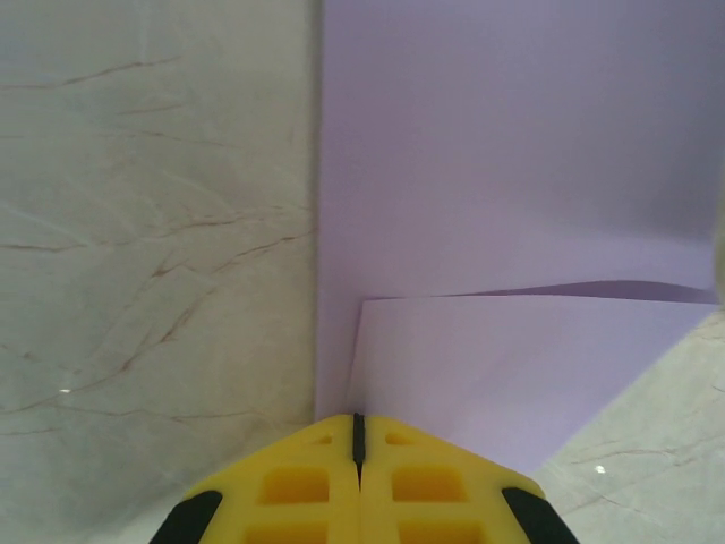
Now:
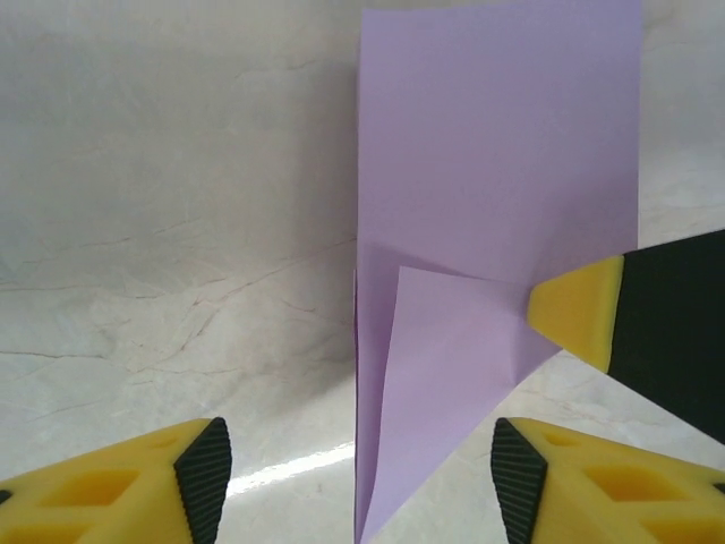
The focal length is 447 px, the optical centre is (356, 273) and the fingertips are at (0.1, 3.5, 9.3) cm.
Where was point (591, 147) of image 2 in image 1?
out of view
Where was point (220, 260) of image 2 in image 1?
[228, 179]
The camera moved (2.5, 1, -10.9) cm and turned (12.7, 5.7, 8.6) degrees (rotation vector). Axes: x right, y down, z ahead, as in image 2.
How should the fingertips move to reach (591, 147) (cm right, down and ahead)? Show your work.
In image 1: out of view, so can't triangulate
Depth ≈ 17.8 cm
Right of the camera ≈ 9.5 cm
Down from the camera ≈ -5.1 cm
Offset = (right, down, depth) - fingertips = (9.5, -5.1, 17.8) - (0.1, 3.5, 9.3) = (9.4, -8.6, 8.5) cm
Between the fingers? no
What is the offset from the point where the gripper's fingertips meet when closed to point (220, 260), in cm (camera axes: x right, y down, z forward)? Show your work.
In image 1: (228, 179)
Lens distortion: small
Without the rotation = (228, 179) rotated by (-12.7, -5.7, -8.6) degrees = (175, 301)
Shift in x = 175 - 220 = -45 px
Pixels from centre = 175 - 356 = -181 px
Depth = (focal length × move right - pixels from centre × move ahead) / shift = (447 × 2.5 - (-181) × (-10.9)) / (-45) = (1117.5 - 1972.9) / (-45) = -855.4 / (-45) = 19.0 cm
Right of the camera = (x - centre x) × depth / focal length = (220 - 356) × 19.0 / 447 = -5.8 cm
Down from the camera = (y - centre y) × depth / focal length = (260 - 273) × 19.0 / 447 = -0.6 cm
Offset = (right, down, depth) - fingertips = (-5.8, -0.6, 19.0) - (0.1, 3.5, 9.3) = (-5.9, -4.1, 9.7) cm
Between the fingers? no
